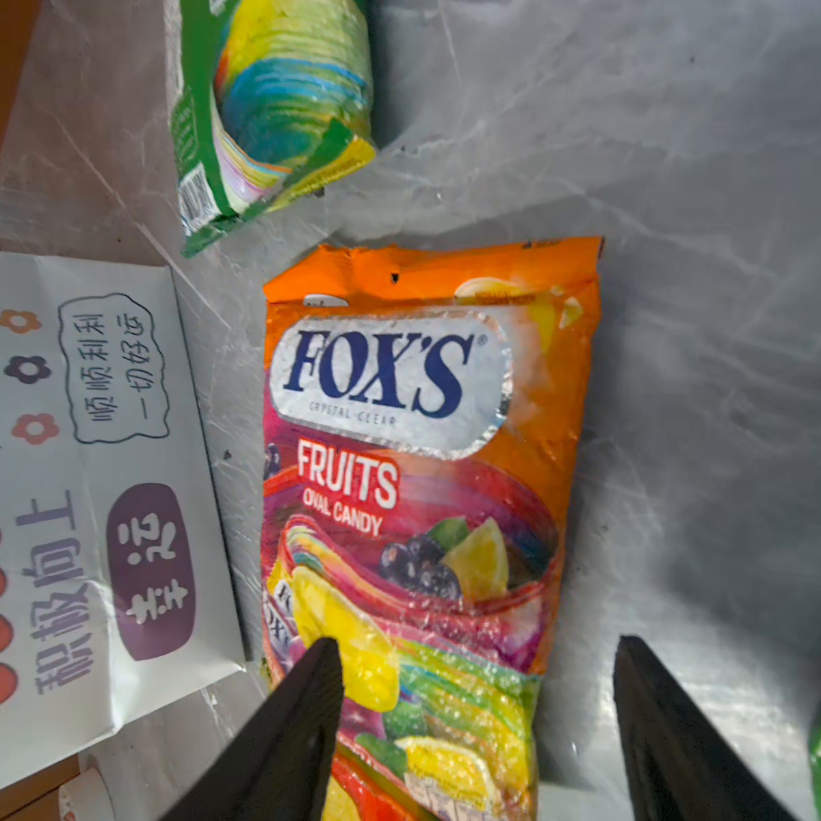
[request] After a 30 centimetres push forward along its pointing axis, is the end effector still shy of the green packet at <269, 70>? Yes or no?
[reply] no
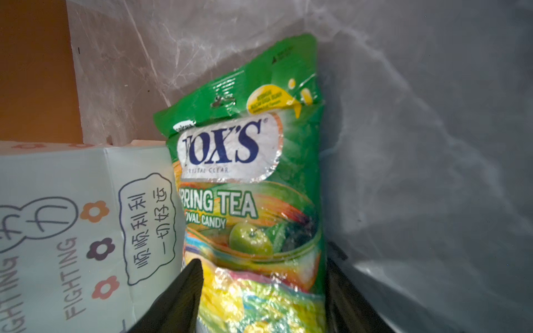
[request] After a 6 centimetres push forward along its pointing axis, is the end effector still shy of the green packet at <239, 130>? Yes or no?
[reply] no
